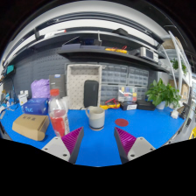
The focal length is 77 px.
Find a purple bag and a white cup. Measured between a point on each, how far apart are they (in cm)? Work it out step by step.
Purple bag: at (40, 87), depth ≈ 50.9 cm
White cup: at (96, 117), depth ≈ 35.4 cm
Gap across the image ≈ 51.6 cm
Depth gap = 50.9 − 35.4 = 15.5 cm
Straight-line distance = √(gap across the image² + depth gap²) = √(51.6² + 15.5²) = 53.9 cm
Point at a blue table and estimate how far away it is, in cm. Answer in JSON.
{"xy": [131, 131], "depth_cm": 36.3}
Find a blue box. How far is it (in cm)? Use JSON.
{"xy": [36, 106], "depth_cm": 37.7}
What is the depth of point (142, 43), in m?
0.518
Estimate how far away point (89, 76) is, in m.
0.604
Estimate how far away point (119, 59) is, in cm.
66.2
